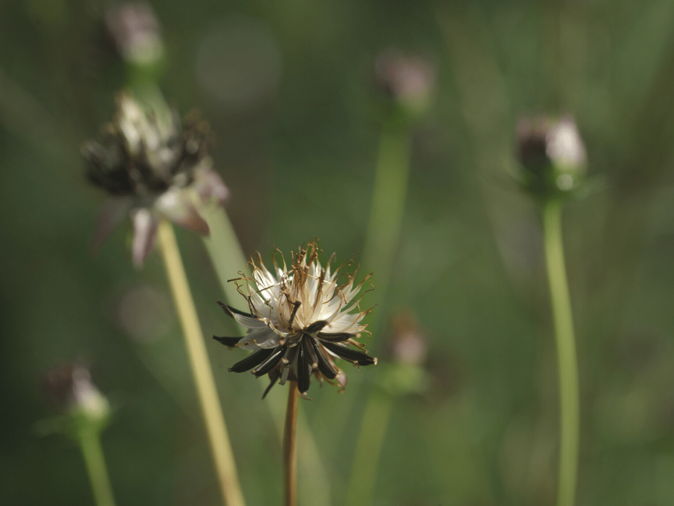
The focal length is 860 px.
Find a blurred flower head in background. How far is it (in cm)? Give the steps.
Position in the image: (153, 171)
Edges: (141, 104), (141, 264)
Span in the image = 264 - 104 = 160 px
Physical span ≈ 2.5 cm
Distance from the camera = focal length * physical span / span in the image = 860 * 2.5 / 160 = 13.4 cm
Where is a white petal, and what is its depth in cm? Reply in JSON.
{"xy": [259, 339], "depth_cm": 10.5}
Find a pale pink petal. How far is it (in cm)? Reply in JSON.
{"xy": [143, 235], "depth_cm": 12.9}
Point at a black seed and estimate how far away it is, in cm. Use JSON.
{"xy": [350, 354], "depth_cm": 10.4}
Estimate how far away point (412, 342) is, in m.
0.177
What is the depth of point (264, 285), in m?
0.112
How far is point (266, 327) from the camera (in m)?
0.106
